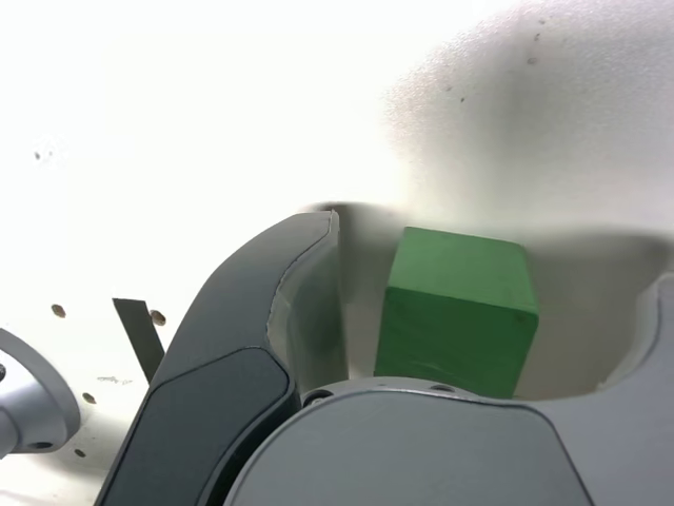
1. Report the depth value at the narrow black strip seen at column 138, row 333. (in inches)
8.2in
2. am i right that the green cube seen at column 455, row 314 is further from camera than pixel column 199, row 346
Yes
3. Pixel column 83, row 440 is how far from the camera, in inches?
10.9in
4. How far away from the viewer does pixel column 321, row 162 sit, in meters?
0.141m
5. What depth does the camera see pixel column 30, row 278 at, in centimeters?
21.2cm
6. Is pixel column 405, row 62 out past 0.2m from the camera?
No
